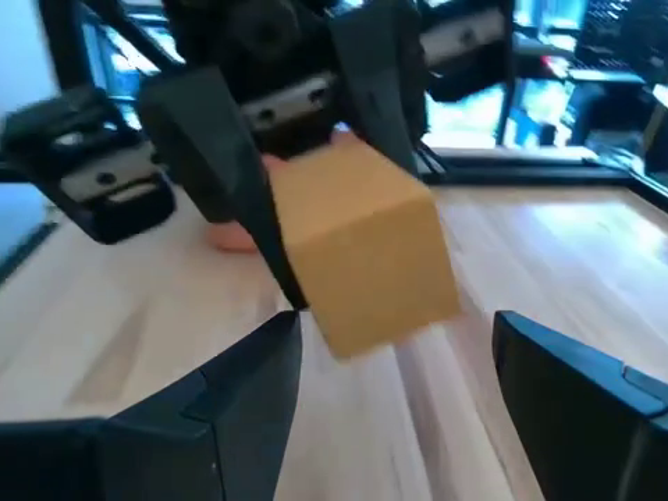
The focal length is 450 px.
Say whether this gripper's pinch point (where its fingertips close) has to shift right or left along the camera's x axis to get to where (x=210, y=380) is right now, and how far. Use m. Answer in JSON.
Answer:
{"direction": "left", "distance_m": 0.036}

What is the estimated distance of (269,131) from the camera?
0.545 ft

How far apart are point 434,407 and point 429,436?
0.024 metres

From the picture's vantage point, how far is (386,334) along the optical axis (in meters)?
0.091

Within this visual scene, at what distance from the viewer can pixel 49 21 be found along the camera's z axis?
490 mm

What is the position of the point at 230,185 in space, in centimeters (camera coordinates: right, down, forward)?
(-2.9, -1.8, 12.8)

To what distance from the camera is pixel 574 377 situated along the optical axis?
70mm

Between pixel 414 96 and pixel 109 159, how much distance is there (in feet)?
0.352

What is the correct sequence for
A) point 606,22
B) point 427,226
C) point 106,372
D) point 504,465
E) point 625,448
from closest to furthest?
point 625,448 < point 427,226 < point 504,465 < point 106,372 < point 606,22

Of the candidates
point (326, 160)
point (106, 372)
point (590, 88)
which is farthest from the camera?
point (590, 88)

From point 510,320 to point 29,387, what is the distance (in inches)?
12.37

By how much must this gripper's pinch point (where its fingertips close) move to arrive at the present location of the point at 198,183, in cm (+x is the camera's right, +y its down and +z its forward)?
(-6.2, -4.1, 4.5)

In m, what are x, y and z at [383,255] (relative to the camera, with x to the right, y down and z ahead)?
(0.009, 0.001, 0.084)

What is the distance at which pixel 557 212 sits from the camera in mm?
560

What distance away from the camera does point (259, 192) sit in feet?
0.412

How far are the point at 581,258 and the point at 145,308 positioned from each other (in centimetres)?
42.1

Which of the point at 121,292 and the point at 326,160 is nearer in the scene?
the point at 326,160

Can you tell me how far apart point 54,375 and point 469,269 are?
0.347m

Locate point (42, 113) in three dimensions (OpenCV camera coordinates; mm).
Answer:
(-90, -42, 145)

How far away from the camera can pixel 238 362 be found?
0.079m

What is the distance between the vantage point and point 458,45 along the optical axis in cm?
16.6

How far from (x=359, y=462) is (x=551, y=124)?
2678mm

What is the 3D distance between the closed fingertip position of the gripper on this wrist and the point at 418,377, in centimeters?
21.8

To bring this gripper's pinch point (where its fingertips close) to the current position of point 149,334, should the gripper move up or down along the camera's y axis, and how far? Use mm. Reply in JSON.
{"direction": "down", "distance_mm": 43}

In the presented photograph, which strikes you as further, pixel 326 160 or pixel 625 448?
pixel 326 160

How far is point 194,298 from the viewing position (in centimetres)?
38.3

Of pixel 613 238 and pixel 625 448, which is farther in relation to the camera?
pixel 613 238
